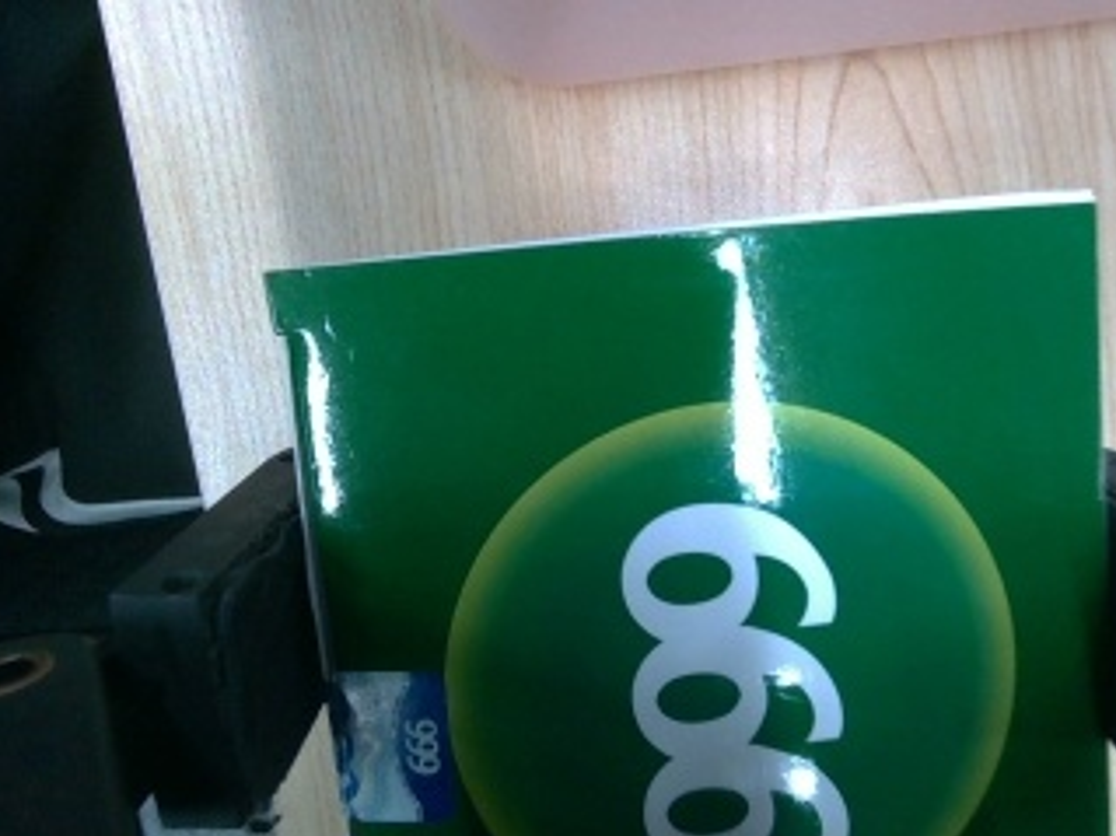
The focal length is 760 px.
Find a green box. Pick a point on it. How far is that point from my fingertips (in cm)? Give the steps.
Where the fingertips would meet: pixel (681, 463), depth ≈ 11.2 cm
Green box: pixel (701, 456), depth ≈ 6.7 cm
Forward = object depth - fingertip depth = 6.7 - 11.2 = -4.5 cm
Right of the fingertips ≈ -0.2 cm
Down from the fingertips ≈ -0.3 cm
Total distance = √(forward² + right² + down²) = √((-4.5)² + (-0.2)² + (-0.3)²) = 4.5 cm
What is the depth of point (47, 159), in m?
0.166
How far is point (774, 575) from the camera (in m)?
0.068
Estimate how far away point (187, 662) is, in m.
0.062
